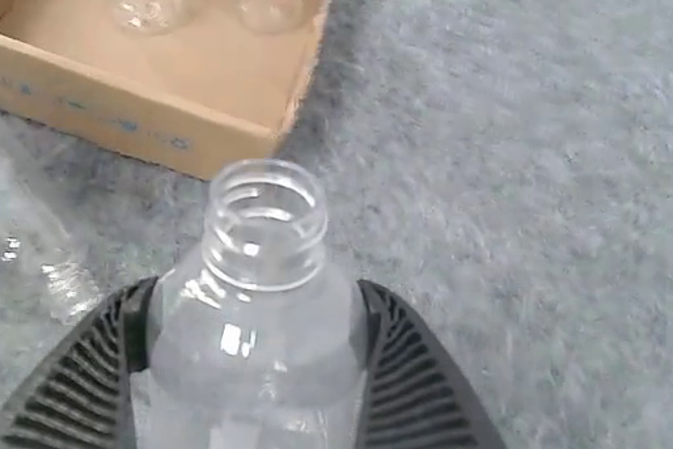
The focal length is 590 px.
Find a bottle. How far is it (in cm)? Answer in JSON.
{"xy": [257, 321], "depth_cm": 11.6}
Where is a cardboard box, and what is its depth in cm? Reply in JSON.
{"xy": [12, 20], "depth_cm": 30.5}
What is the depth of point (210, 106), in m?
0.28
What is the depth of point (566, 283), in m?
0.27
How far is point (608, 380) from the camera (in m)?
0.25
